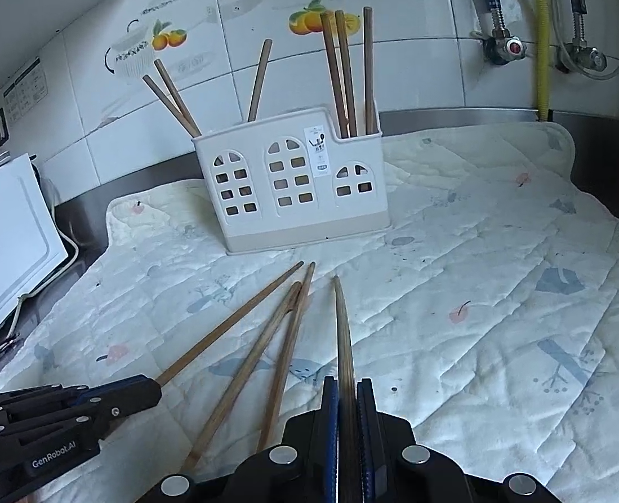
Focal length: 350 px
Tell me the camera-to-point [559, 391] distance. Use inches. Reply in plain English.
Point [559, 391] appears at a camera distance of 5.7 inches.

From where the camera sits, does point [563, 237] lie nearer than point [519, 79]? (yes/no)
yes

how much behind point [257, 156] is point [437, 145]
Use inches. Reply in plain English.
The front-to-back separation from point [257, 156] back to point [437, 145] is 4.0 inches.

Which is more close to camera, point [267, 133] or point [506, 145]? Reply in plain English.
Of point [267, 133] and point [506, 145], nearest the camera position is point [267, 133].

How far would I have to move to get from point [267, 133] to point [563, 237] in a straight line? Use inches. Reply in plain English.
Going straight from point [267, 133] to point [563, 237] covers 12.4 inches.

